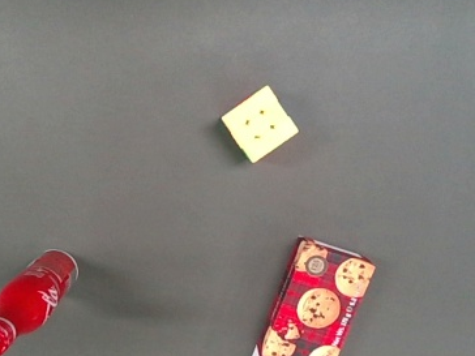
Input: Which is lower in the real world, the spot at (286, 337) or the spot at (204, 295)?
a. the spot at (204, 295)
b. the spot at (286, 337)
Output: a
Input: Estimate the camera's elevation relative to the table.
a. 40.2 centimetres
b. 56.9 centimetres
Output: b
